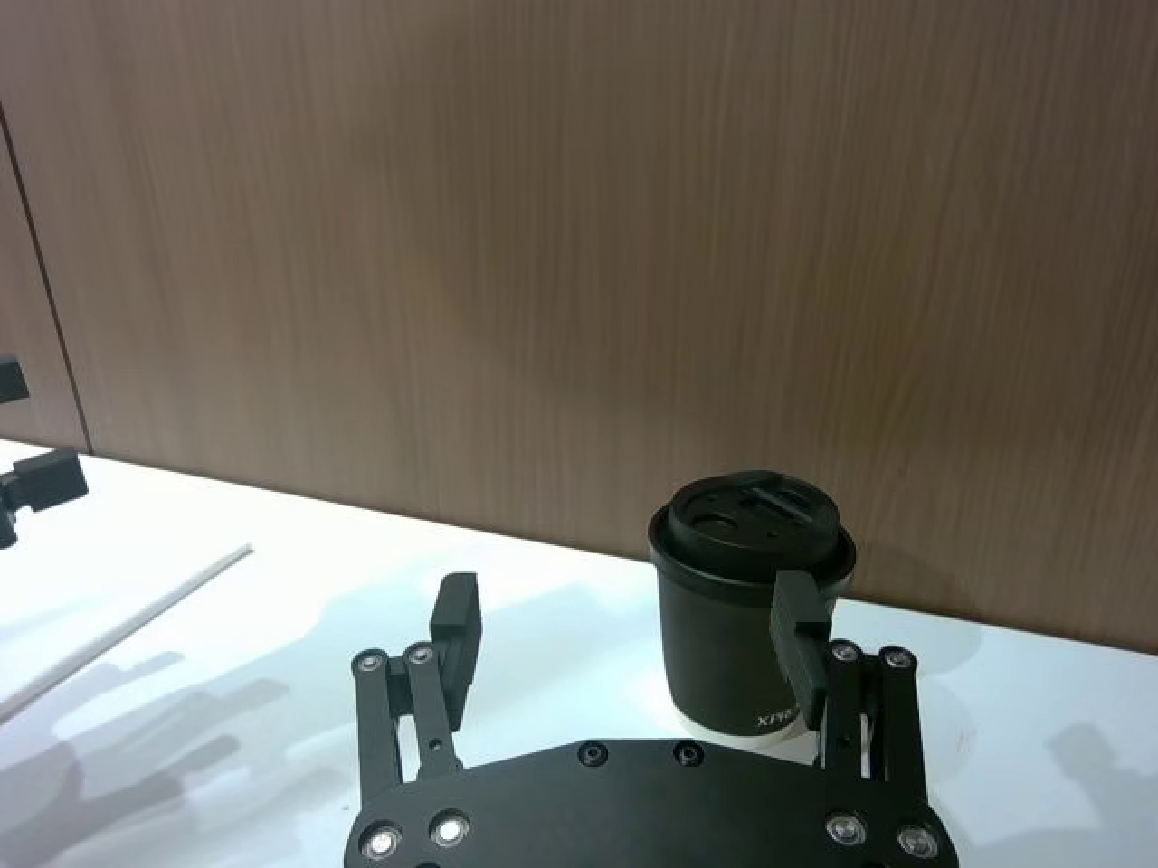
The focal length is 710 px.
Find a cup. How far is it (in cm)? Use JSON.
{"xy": [733, 528], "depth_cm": 30.1}
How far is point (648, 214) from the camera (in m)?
0.40
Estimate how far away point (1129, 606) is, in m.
0.39
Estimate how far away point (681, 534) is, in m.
0.30
